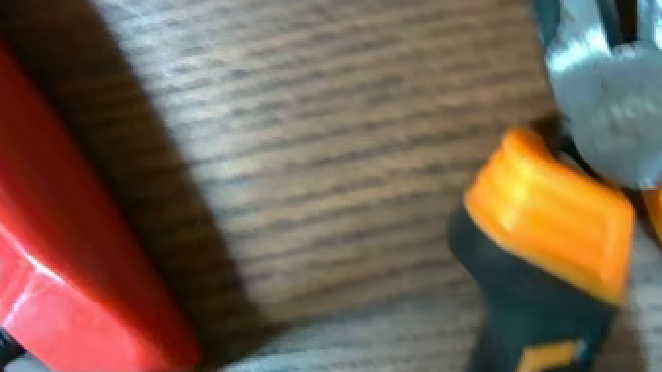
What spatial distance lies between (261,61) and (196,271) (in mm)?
35

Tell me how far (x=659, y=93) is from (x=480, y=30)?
0.084 ft

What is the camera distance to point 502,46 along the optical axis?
8.3 centimetres

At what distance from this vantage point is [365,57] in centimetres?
8.8

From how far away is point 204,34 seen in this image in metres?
0.091

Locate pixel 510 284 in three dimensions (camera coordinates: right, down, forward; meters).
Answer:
(0.021, 0.012, 0.073)

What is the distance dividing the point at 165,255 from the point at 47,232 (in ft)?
0.064

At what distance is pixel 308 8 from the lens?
0.087 metres

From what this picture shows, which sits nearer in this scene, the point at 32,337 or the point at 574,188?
the point at 574,188

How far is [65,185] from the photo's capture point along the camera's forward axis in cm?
9.2

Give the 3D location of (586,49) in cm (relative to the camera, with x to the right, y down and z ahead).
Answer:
(2.8, -1.5, 6.7)

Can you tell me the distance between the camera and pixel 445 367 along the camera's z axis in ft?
0.332

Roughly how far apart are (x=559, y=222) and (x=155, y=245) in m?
0.063

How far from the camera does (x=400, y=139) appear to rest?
90 mm

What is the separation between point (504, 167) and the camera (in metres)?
0.074

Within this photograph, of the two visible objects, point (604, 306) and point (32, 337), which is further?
point (32, 337)

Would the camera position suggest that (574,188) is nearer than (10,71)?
Yes

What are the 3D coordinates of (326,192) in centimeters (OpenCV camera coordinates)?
(0.0, 0.1, 9.5)

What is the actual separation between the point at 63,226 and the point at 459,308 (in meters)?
0.058

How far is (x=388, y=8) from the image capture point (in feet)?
0.279

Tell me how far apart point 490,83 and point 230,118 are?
0.124ft
